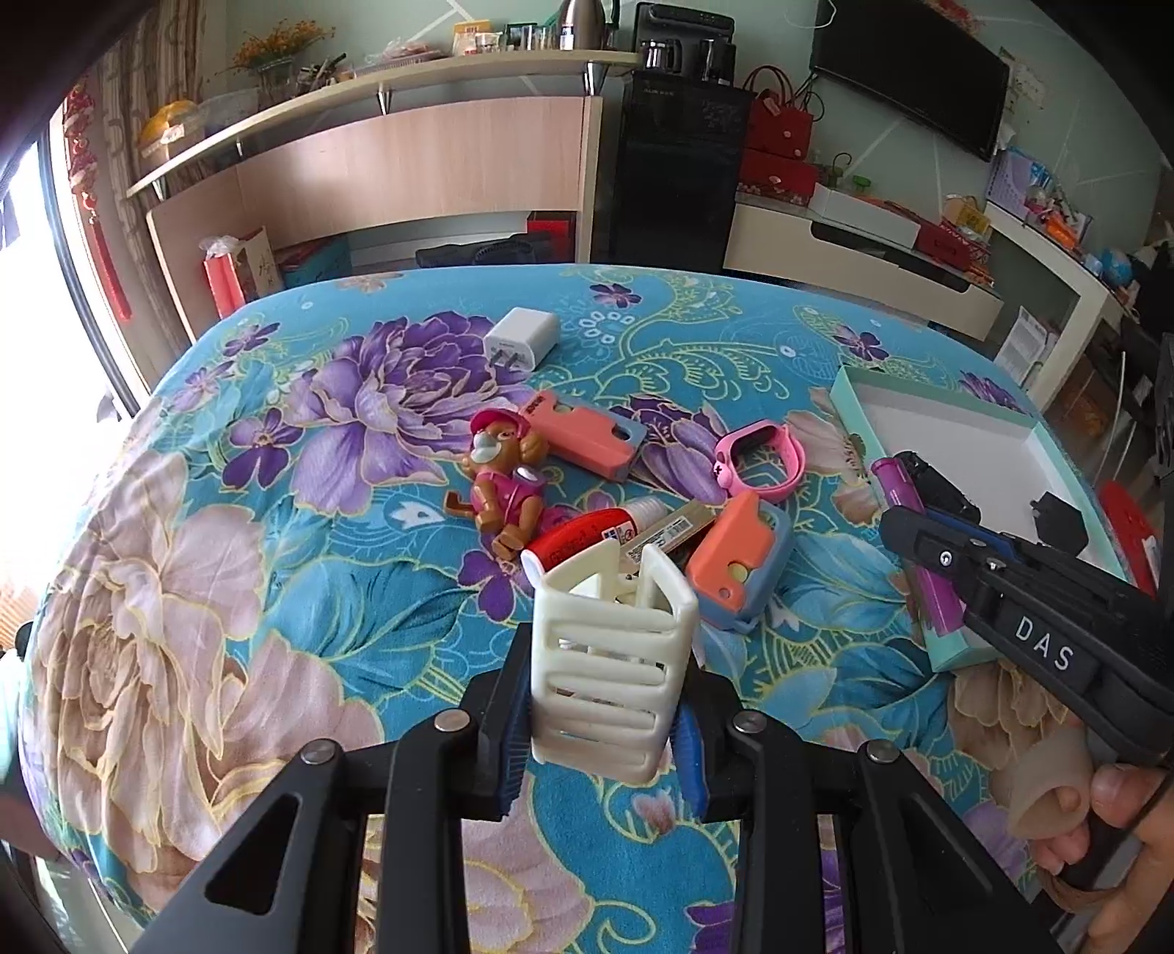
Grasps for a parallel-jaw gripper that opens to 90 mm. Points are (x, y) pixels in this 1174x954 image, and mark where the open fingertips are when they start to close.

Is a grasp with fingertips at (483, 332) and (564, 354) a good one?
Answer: Yes

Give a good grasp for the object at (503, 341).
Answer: [[486, 329], [569, 346]]

